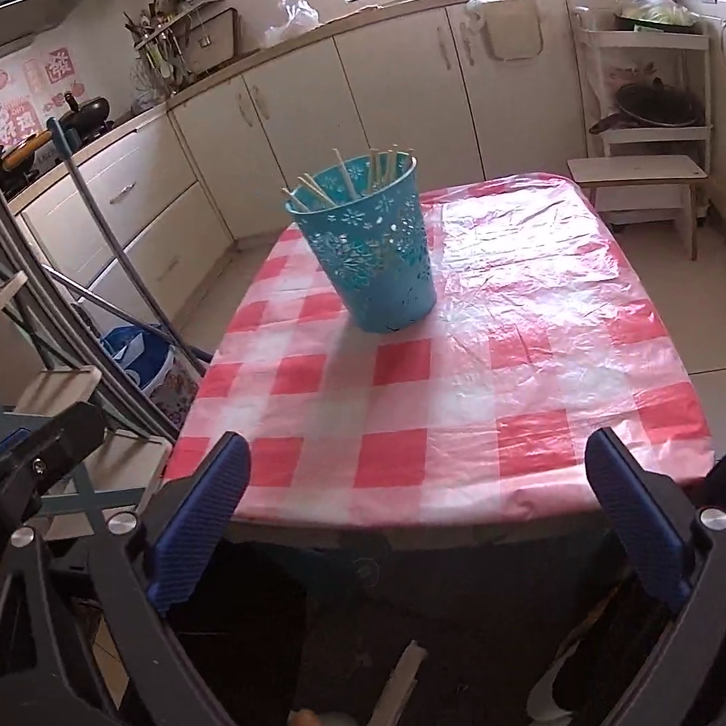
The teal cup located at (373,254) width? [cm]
11.3 centimeters
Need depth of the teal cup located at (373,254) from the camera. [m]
0.372 meters
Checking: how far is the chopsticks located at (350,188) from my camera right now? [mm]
421 millimeters
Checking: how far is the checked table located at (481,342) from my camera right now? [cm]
39.4 centimeters
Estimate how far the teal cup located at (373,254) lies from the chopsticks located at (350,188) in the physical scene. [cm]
10.0 centimeters
